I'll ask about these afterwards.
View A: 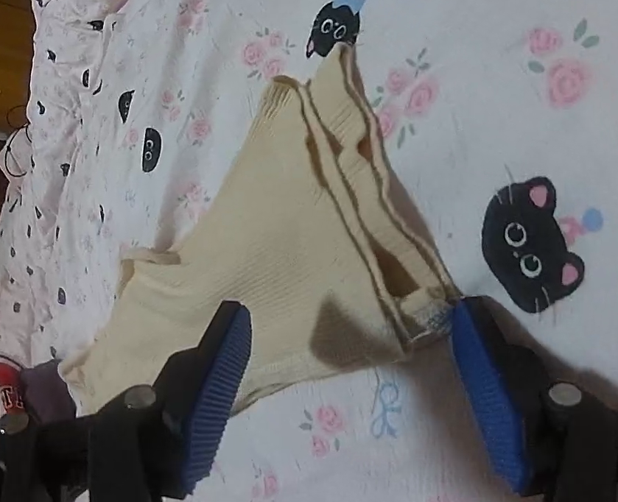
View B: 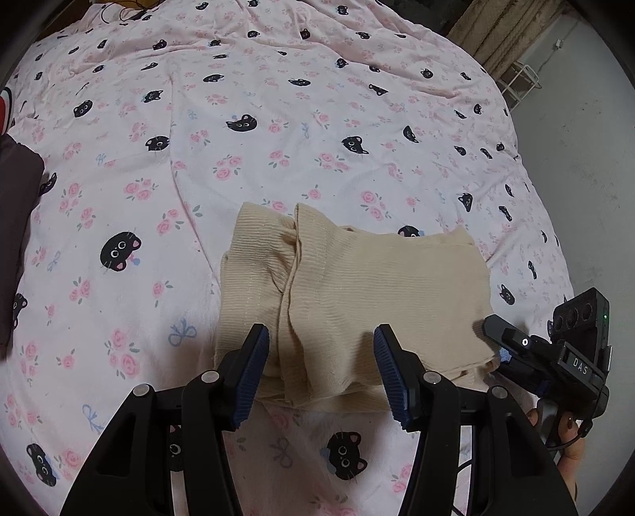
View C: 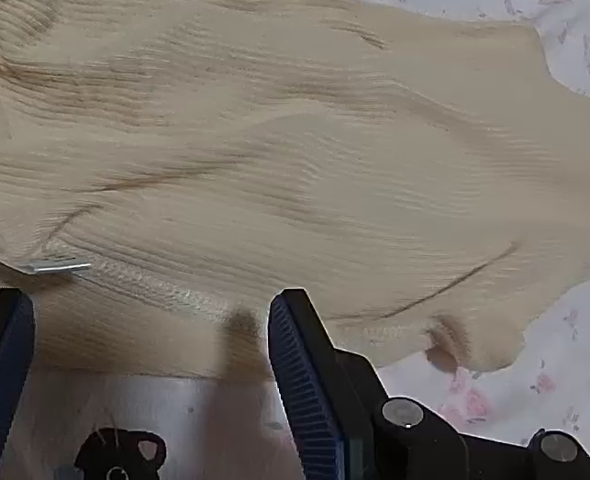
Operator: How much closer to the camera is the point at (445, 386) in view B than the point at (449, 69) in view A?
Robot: 0.044 metres
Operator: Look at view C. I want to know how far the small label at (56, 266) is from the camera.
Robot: 0.119 metres
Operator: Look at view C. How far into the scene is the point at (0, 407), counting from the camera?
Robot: 0.085 metres
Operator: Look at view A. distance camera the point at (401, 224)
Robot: 0.126 metres
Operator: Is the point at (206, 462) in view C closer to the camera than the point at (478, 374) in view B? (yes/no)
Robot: Yes
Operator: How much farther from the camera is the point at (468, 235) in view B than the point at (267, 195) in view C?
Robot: 0.059 metres
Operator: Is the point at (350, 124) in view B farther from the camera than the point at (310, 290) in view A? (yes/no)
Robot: Yes
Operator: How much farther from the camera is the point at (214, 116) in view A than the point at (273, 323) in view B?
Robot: 0.101 metres
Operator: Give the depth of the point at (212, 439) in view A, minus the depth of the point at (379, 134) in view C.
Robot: -0.095 metres
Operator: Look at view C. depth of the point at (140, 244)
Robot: 0.132 metres
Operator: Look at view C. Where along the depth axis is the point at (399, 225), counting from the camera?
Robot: 0.178 metres
